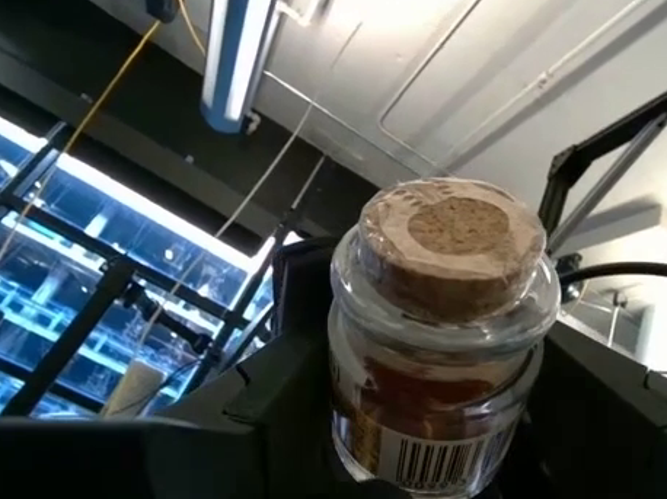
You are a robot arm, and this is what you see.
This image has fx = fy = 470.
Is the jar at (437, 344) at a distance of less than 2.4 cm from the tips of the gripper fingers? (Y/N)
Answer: N
